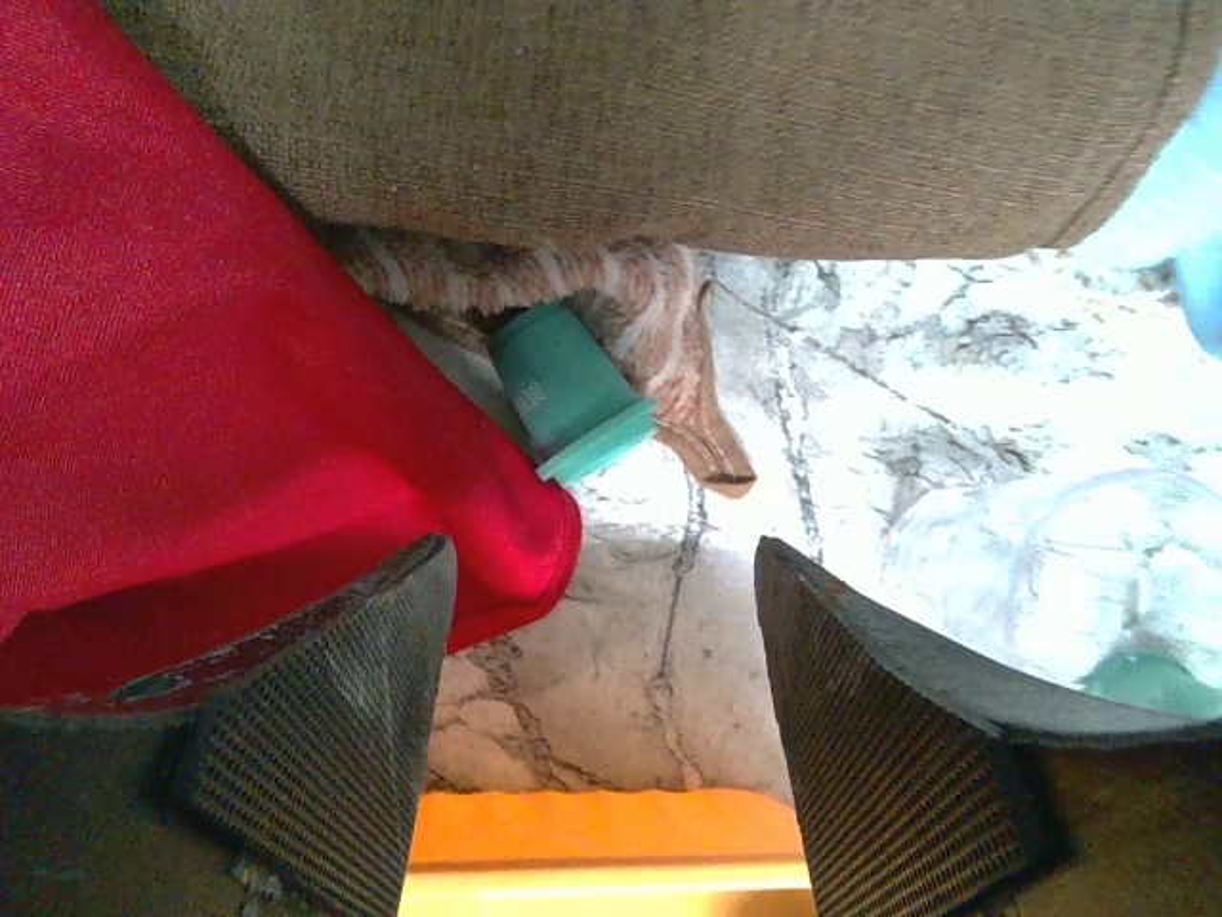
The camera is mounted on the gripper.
**Question:** Longest visible extent of the teal capsule? A rough figure will do. Answer in a sentence.
**Answer:** I'd put the teal capsule at 4 cm.

**Question:** What's the minimum gripper opening that fits around the teal capsule? A rough figure will do. Answer in a sentence.
**Answer:** I'd put it at 3 cm.

**Question:** So how far away from us is the red cloth in this picture? A rough figure will do. Tell me briefly.
**Answer:** Close to 13 cm.

